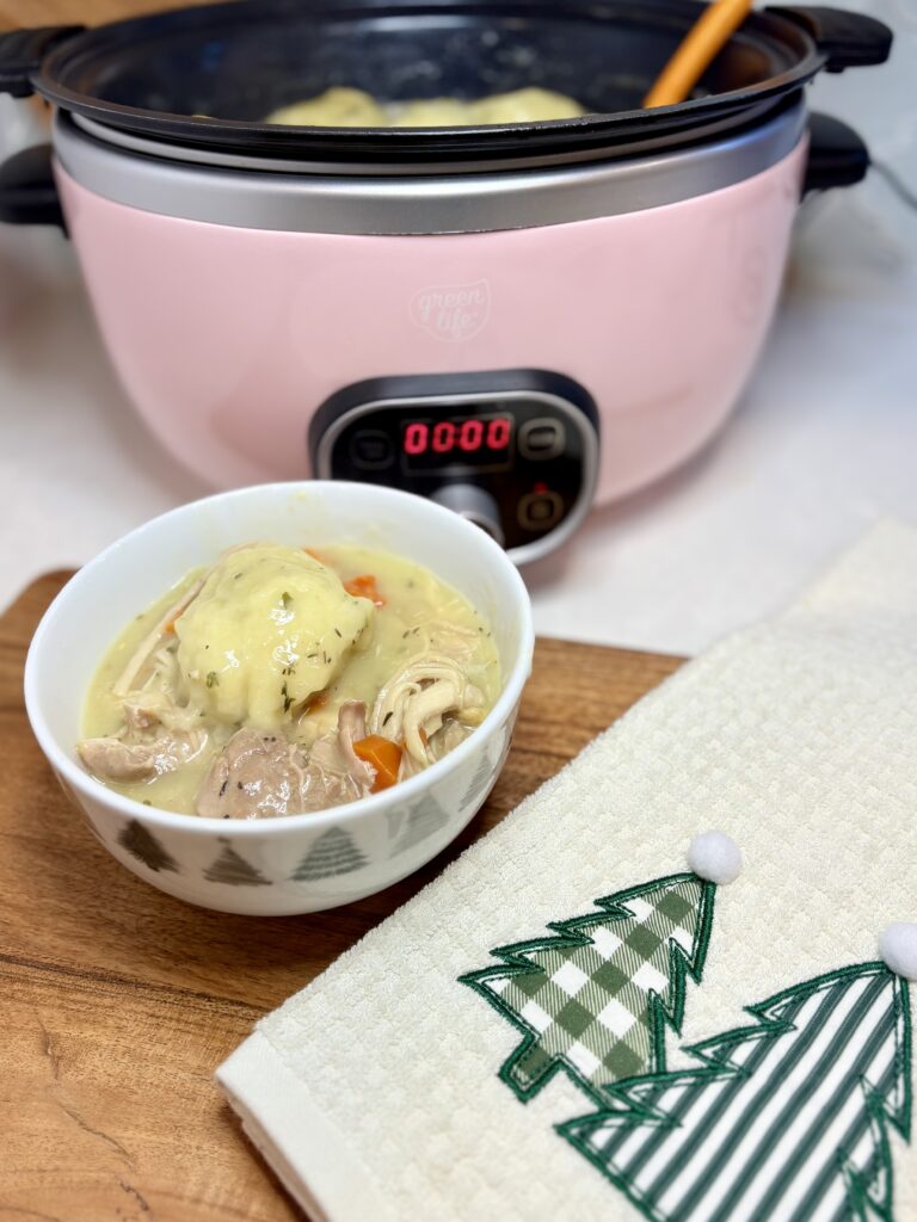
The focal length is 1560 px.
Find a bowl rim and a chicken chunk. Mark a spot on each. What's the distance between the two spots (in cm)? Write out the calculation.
Bowl rim: at (306, 816), depth ≈ 43.9 cm
Chicken chunk: at (287, 772), depth ≈ 47.7 cm
Offset in the image plane ≈ 1.3 cm
Depth offset = 47.7 − 43.9 = 3.8 cm
Straight-line distance = √(offset in the image plane² + depth offset²) = √(1.3² + 3.8²) = 4.0 cm
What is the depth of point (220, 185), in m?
0.535
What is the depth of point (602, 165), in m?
0.537
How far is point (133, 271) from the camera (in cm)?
57.8
